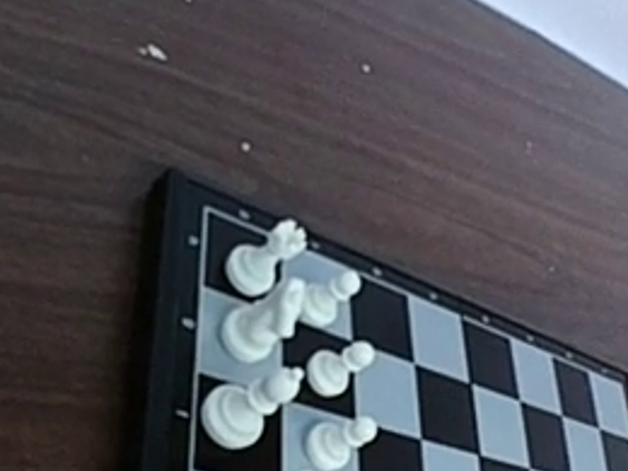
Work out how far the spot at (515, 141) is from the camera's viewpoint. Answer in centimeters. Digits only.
50.8
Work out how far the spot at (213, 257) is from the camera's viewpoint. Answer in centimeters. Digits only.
27.1
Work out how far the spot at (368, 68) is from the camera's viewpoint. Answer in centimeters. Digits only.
43.5
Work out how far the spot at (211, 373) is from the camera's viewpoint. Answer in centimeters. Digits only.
24.5
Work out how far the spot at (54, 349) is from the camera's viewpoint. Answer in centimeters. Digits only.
23.4
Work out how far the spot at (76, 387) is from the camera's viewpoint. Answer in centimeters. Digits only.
23.3
